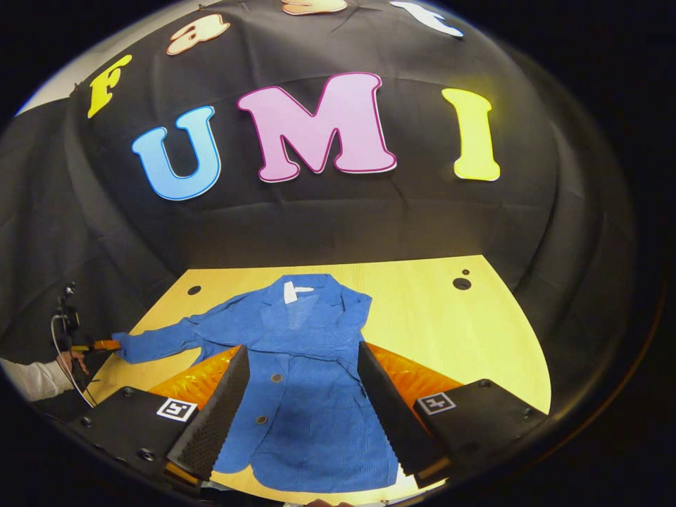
Operator: Of the surface at (151, 353) and the surface at (336, 395), which lies nearer to the camera?
Robot: The surface at (336, 395)
Operator: How far off is the surface at (146, 184) from whoever took this picture? [m]
Robot: Roughly 0.522 m
Operator: From the camera, how far is the surface at (477, 222)? [m]
Robot: Roughly 0.582 m
Operator: How much is the distance from the surface at (151, 353) to the surface at (336, 395)? [m]
Robot: Roughly 0.500 m
Operator: Which is the more faraway one, the surface at (431, 230) or the surface at (460, 133)?
Robot: The surface at (431, 230)
Operator: Work out how far the surface at (317, 425) is from the camera's viewpoint. [m]
Robot: Roughly 0.266 m
